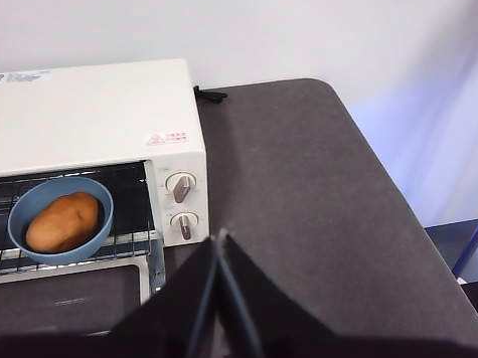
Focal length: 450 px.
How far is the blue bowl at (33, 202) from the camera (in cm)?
54.0
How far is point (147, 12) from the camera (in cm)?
80.8
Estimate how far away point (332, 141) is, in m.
0.84
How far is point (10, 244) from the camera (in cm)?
58.9
